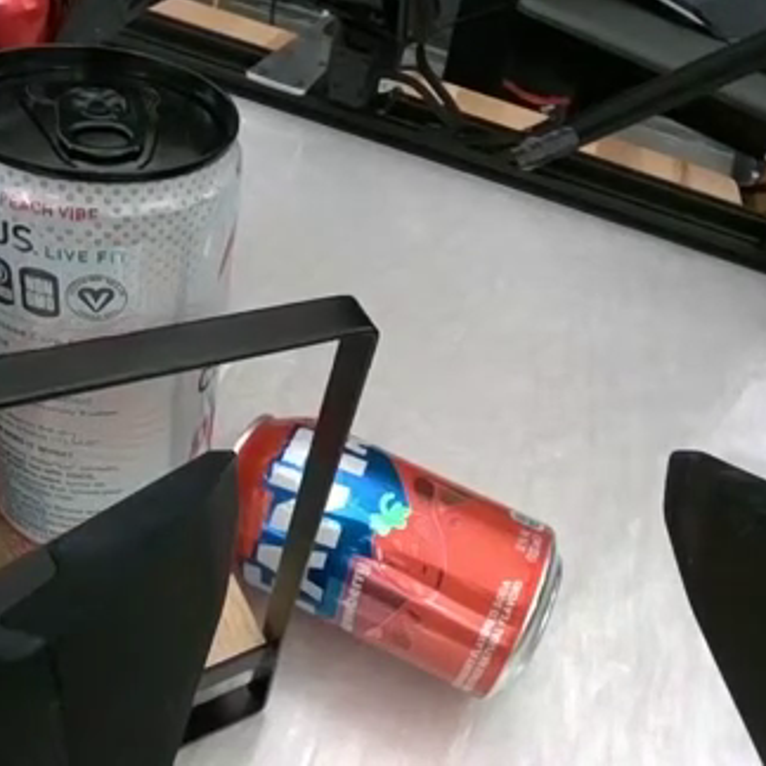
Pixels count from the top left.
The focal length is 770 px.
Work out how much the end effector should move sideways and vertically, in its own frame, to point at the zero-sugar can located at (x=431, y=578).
0.7 cm right, 10.1 cm down
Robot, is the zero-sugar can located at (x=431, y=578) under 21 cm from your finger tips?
yes
